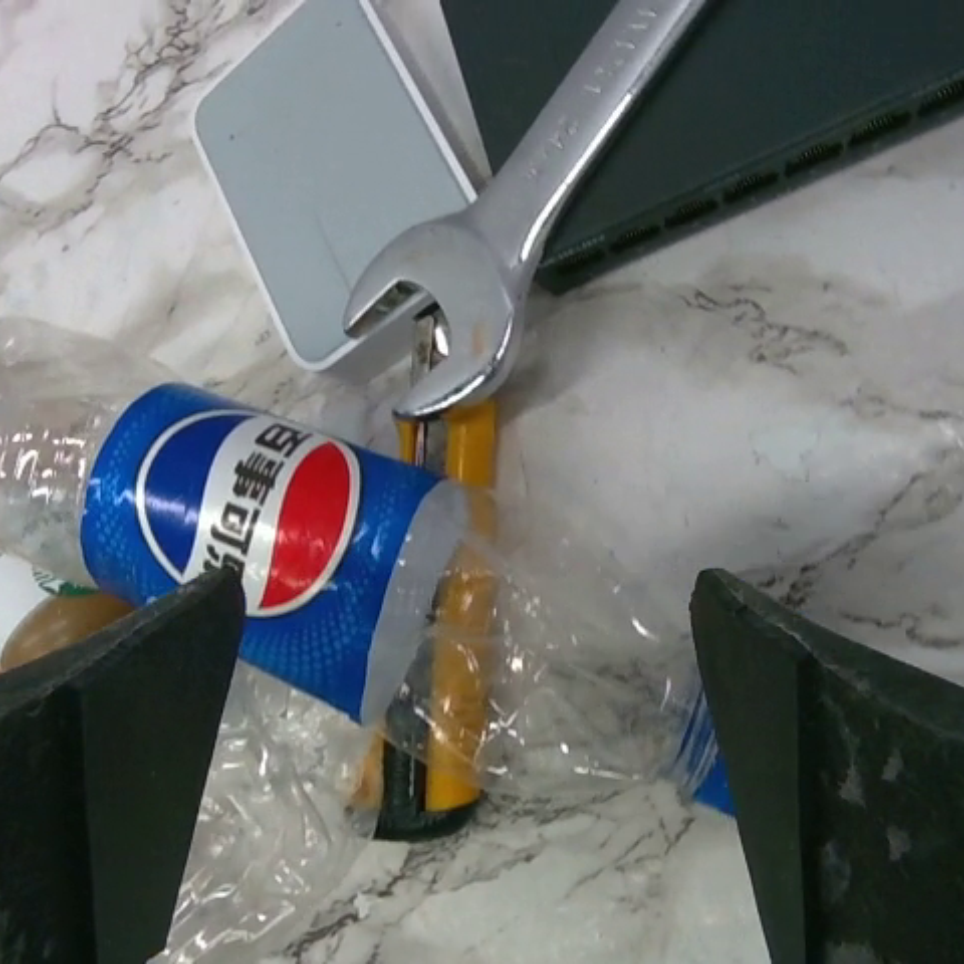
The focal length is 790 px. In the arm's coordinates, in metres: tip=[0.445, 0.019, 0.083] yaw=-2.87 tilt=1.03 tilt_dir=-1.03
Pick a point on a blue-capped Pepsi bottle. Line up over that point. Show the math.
Blue-capped Pepsi bottle: pixel (67, 450)
Where the gripper would land: (577, 584)
Offset right in the image ≈ -0.100 m
Offset up in the image ≈ 0.033 m
Image right, in the arm's axes = (cos(yaw), sin(yaw)) = (cos(-2.87), sin(-2.87)) = (-0.963, -0.268)
Image up, in the arm's axes = (-sin(yaw), cos(yaw)) = (0.268, -0.963)
Move = offset right · image right + offset up · image up = -0.100 · (-0.963, -0.268) + 0.033 · (0.268, -0.963) = (0.105, -0.005) m
New position = tip + move = (0.445, 0.019) + (0.105, -0.005) = (0.550, 0.014) m
Length of the move = √(0.105² + (-0.005)²) = 0.105 m
Already lined up (within 0.02 m)? 0.105 ≥ 0.02, so no
